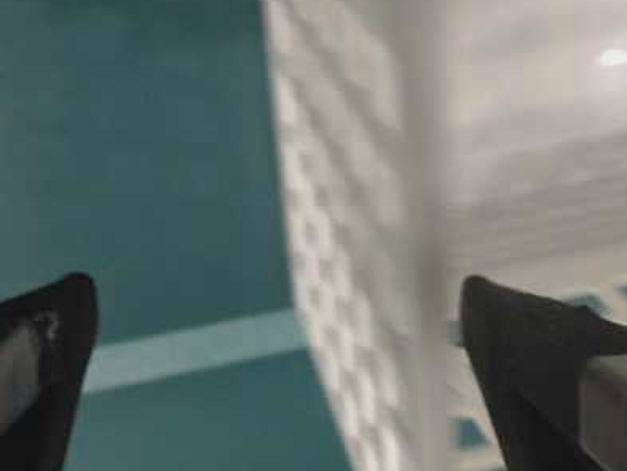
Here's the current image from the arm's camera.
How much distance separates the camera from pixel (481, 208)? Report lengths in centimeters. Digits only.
26.4
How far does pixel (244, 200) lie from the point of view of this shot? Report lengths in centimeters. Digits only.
25.3
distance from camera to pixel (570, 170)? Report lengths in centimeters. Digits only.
26.5
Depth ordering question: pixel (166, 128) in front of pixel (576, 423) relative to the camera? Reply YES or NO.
NO
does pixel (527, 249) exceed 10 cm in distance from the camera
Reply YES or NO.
YES
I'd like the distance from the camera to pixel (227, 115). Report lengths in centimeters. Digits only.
24.1
